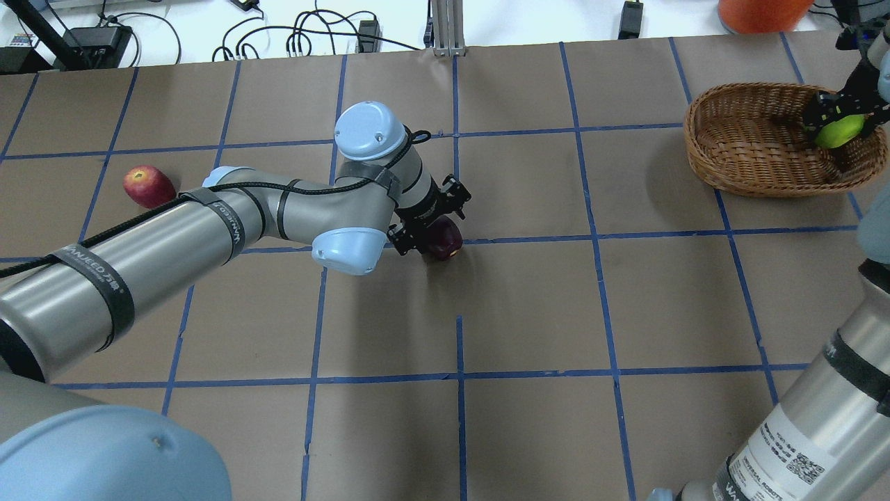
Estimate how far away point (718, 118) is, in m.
0.94
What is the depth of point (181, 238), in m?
0.43
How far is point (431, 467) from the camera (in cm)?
73.1
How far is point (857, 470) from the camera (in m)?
0.39
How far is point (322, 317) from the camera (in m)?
0.84
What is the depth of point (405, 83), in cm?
104.6
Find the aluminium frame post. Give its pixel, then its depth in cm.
(447, 15), 97.2 cm
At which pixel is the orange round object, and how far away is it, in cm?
(745, 17), 110.1 cm
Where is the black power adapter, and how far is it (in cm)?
(105, 47), 122.6 cm
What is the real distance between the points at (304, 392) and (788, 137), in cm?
98.8
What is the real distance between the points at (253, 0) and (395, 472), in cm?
122.8
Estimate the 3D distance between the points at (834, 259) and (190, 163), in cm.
121.3
